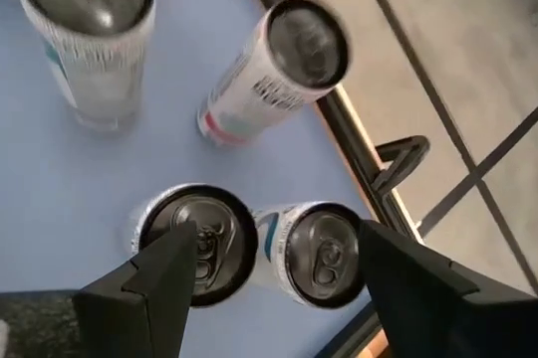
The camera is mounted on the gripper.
Measured sideways from the fingers, the position of the placed can at (95, 31) is 0.08 m to the left.
Compared with the fingertips, the canned beverage at (290, 66) sits off to the side by 0.01 m to the right.
Judging by the wrist camera, the tool tip reaches alignment with the placed can at (95, 31) by moving up.
Counting only the direction the gripper points, the canned beverage at (290, 66) is ahead of the jaw tips by 0.09 m.
